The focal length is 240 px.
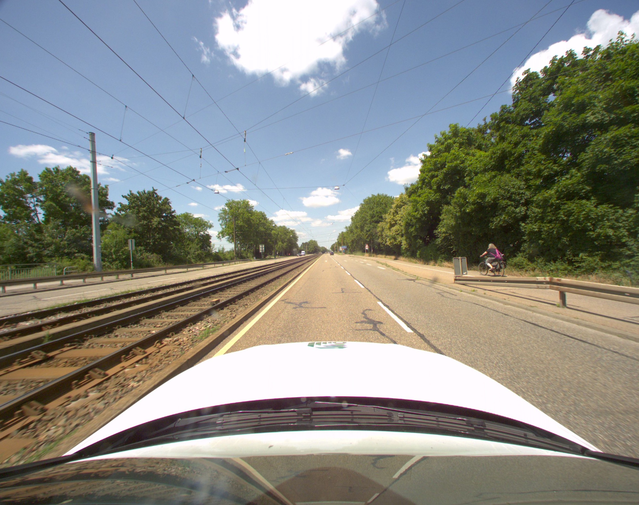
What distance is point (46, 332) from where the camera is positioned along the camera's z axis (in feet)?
16.4

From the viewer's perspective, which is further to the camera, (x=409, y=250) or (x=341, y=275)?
(x=409, y=250)

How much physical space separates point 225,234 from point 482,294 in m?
65.4

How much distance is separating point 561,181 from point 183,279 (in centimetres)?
2416

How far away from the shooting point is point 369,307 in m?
6.82

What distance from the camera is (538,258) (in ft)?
37.3

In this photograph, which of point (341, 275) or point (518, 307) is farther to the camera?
point (341, 275)

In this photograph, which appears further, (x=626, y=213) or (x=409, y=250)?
(x=409, y=250)

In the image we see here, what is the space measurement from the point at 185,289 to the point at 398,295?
10.1m

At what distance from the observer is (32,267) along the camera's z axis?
773 inches

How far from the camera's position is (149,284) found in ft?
53.4

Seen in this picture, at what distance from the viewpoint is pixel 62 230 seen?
22.1m

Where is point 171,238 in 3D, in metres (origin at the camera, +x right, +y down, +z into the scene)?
(-20.76, -1.64, 32.52)

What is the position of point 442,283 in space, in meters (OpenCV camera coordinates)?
(5.45, 1.46, 10.96)

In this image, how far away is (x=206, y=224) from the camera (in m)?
47.4

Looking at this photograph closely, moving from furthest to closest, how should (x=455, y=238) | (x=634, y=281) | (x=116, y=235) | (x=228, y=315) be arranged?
(x=116, y=235) → (x=455, y=238) → (x=634, y=281) → (x=228, y=315)

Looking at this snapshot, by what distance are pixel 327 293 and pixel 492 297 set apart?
17.9ft

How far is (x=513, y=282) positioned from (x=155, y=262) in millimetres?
35427

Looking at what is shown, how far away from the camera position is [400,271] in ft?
58.2

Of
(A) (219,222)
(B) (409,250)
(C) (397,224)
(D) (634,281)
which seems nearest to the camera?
(D) (634,281)

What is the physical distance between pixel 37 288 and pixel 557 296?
2426 centimetres

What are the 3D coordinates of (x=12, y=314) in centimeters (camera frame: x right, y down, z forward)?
(-1014, 204, 779)

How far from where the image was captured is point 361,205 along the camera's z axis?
72370mm
